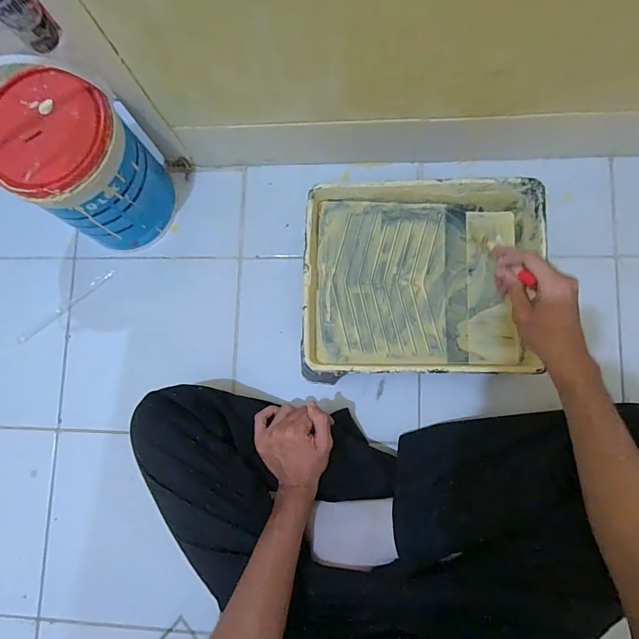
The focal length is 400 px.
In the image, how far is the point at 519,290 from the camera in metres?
0.45

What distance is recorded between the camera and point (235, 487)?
0.50 metres

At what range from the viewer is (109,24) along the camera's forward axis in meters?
0.48

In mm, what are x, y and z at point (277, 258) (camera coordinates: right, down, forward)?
(-69, -97, 682)

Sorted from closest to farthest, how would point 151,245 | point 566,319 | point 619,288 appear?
point 566,319, point 619,288, point 151,245

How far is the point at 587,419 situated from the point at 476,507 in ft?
0.65

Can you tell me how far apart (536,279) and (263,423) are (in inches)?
14.49

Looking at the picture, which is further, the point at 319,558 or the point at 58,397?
the point at 58,397

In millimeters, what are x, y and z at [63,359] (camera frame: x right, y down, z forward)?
(-434, 72, 683)

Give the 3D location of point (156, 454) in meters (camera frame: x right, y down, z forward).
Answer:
(-0.215, 0.181, 0.516)

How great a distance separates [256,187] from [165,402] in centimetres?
38.9

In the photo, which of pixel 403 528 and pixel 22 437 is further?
pixel 22 437

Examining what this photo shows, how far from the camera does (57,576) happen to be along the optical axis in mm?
614

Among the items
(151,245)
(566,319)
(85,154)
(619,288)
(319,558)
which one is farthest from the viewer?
(151,245)

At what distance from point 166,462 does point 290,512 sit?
18.0 cm

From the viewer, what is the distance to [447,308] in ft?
1.99

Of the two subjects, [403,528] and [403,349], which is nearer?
[403,528]

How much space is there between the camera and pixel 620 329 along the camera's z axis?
595 millimetres

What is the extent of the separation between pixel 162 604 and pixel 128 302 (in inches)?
20.35

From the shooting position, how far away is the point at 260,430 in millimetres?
515

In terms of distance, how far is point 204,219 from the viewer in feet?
2.31

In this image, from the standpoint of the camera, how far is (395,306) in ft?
1.99

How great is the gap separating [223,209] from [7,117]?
0.29 m
